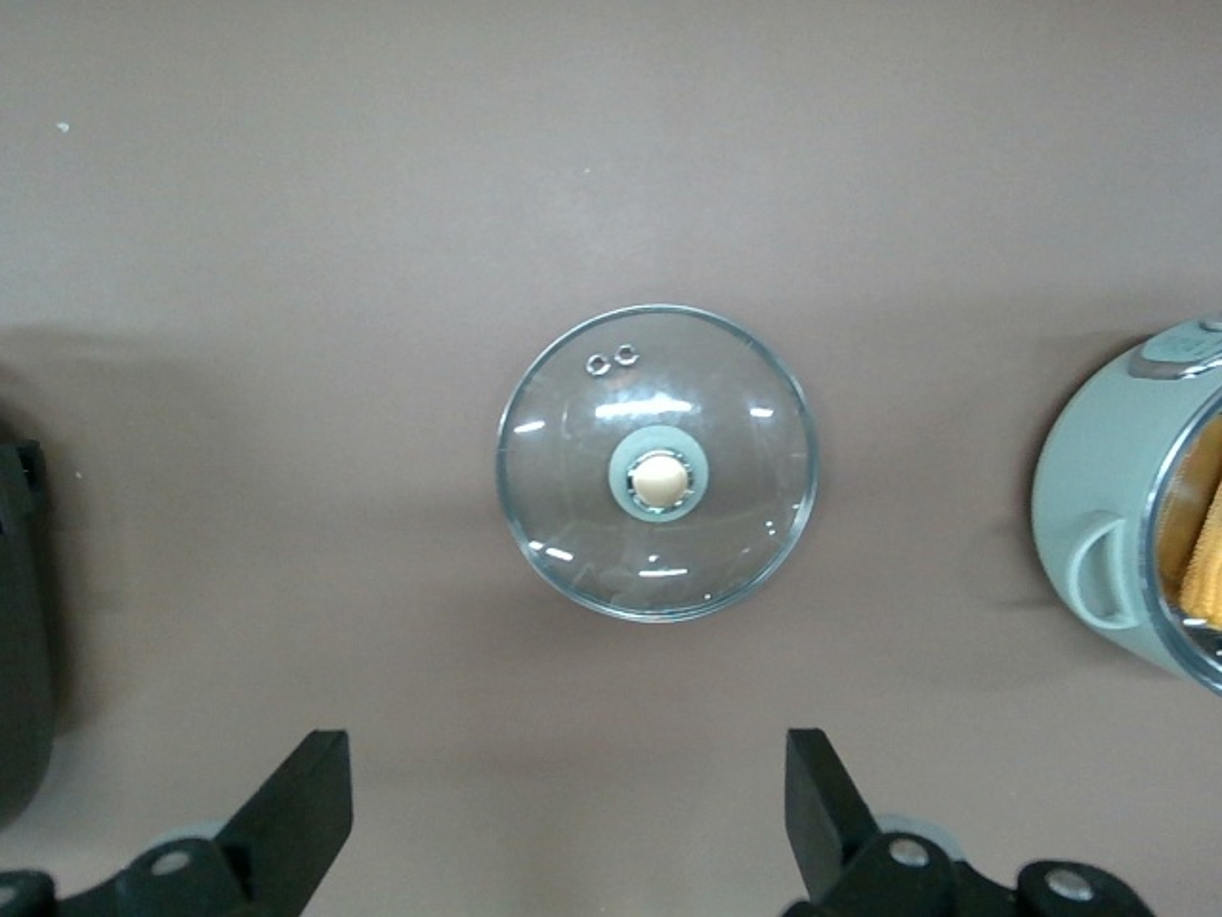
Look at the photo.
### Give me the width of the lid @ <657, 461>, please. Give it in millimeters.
Around 237 millimeters across.

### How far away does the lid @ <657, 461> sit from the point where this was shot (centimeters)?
Roughly 53.5 centimeters from the viewpoint.

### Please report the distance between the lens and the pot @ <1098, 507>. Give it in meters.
0.467 meters, roughly.

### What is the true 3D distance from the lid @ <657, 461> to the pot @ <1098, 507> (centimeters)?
It's about 28.7 centimeters.

